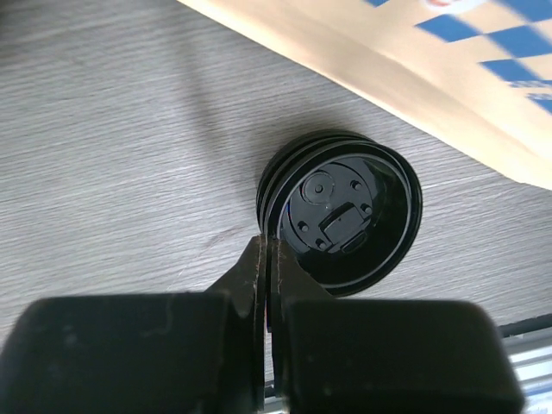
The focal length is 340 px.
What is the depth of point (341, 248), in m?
0.204
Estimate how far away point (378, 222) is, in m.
0.199
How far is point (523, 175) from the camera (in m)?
0.237
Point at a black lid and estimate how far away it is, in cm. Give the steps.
Pixel: (338, 194)
Endpoints: (282, 148), (402, 257)
Apparent size = √((402 - 282)² + (257 - 148)²) = 162 px
Actual size ≈ 9.5 cm
Distance from the camera = focal length · actual size / apparent size = 340 · 9.5 / 162 = 19.9 cm
